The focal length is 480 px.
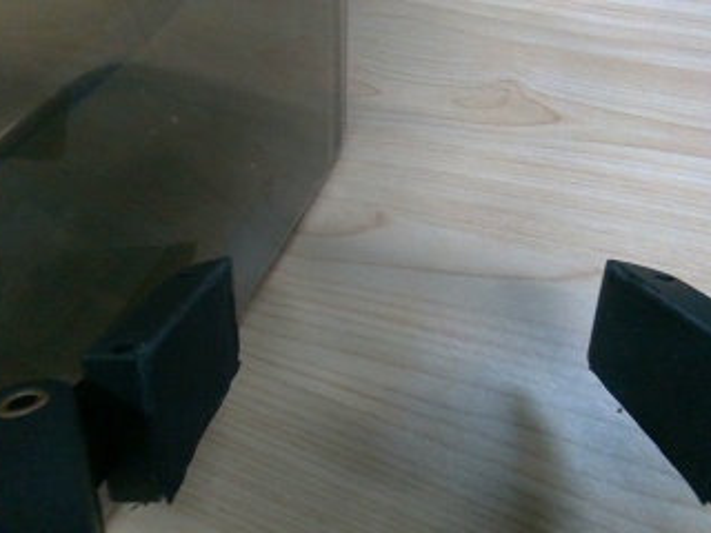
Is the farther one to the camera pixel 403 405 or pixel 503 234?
pixel 503 234

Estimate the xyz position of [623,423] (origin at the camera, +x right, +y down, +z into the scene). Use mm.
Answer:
(64, 38, 114)

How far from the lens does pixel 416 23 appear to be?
207mm

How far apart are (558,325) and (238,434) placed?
88 mm

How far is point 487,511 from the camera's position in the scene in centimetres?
10.6

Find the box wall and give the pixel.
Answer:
[63, 167]

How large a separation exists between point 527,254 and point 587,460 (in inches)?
2.27

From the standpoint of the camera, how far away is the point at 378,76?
0.190 meters

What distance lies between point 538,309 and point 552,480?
44 mm

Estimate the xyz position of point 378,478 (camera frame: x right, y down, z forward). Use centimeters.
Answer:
(0.6, 4.9, 11.2)

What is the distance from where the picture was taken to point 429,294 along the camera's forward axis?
0.137 metres

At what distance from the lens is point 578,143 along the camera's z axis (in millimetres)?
163

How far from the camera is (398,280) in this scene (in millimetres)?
140

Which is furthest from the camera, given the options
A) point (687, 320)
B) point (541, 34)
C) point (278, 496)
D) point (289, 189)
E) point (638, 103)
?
point (541, 34)

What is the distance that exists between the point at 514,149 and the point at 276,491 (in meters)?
0.128

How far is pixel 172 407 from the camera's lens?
72 millimetres

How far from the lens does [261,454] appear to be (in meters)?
0.117

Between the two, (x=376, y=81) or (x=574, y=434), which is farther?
(x=376, y=81)
